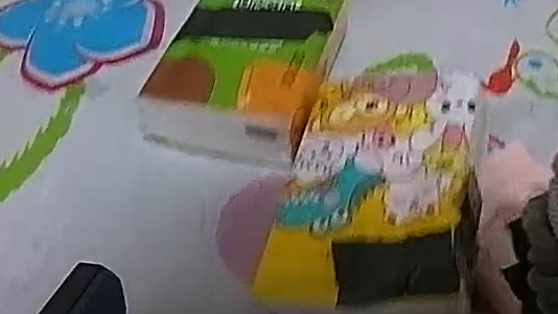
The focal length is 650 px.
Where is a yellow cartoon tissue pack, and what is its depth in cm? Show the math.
Position in the image: (377, 207)
Edges: (286, 193), (475, 206)
Apparent size = √((475 − 286)² + (206 − 193)²) = 189 px
Real size ≈ 4.9 cm
Depth = focal length × real size ÷ apparent size = 650 × 4.9 ÷ 189 = 16.9 cm
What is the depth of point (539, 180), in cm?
19.2
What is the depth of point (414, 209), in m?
0.155
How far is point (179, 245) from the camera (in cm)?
18.0
